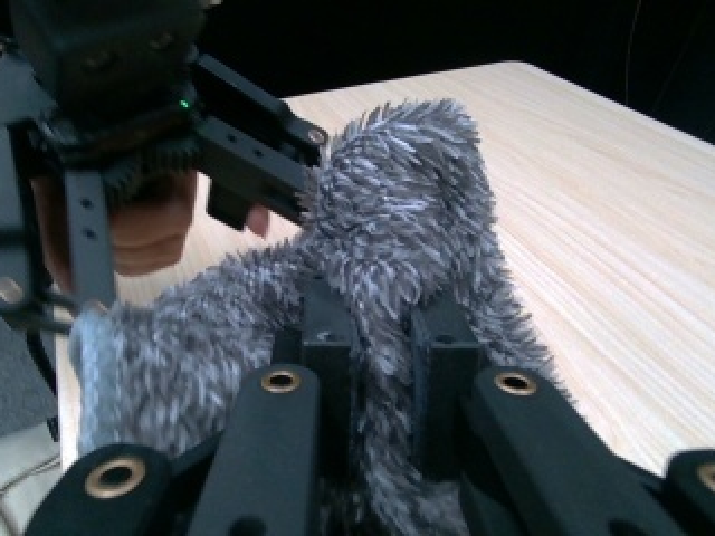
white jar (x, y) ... No white jar in this image
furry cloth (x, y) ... (396, 211)
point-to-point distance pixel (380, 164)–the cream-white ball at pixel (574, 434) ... No cream-white ball in view
